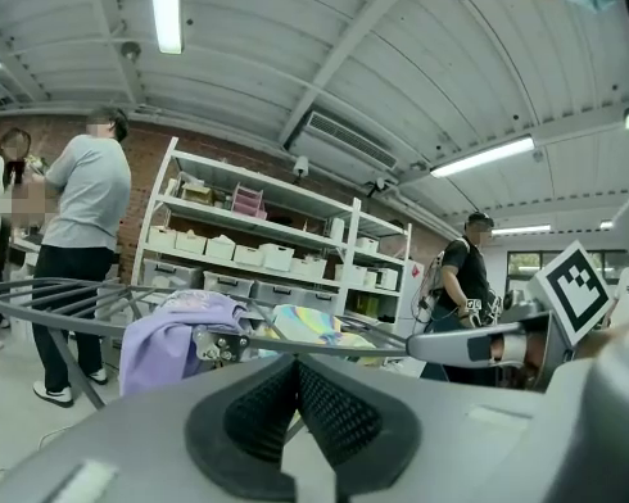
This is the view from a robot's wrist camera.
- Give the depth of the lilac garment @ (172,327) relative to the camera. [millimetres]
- 248 mm.
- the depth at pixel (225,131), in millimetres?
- 1986 mm.
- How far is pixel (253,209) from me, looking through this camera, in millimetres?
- 1659 mm.
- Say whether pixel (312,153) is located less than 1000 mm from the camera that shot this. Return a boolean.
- False
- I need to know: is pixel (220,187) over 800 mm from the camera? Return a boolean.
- True
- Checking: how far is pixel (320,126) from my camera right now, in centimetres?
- 189.9 cm.
